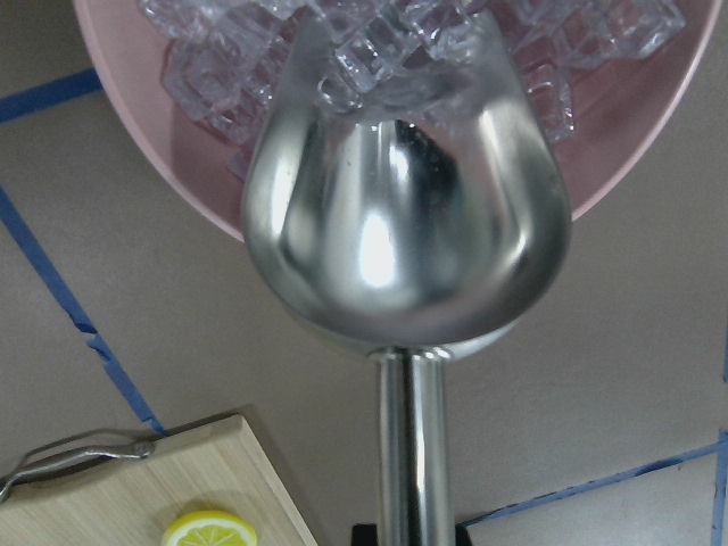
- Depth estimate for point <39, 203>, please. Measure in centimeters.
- I'd say 26.9 cm.
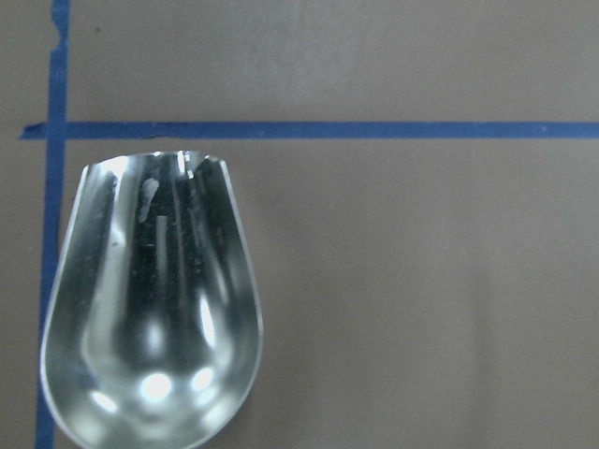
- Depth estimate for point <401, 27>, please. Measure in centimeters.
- I'd say 26.1 cm.
